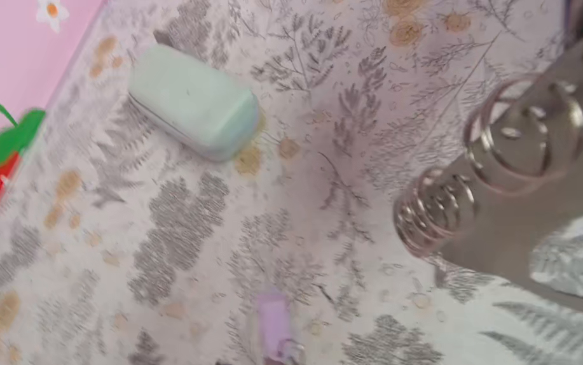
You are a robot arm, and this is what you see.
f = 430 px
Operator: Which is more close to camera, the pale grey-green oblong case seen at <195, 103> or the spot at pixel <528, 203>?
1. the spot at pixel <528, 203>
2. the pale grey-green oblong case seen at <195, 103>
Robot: 1
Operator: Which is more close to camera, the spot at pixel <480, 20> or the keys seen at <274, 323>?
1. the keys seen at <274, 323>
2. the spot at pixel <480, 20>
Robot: 1
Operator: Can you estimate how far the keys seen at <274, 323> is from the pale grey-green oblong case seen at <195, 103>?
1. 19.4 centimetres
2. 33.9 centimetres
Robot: 1
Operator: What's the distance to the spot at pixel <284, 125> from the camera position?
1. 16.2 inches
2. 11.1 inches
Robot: 1
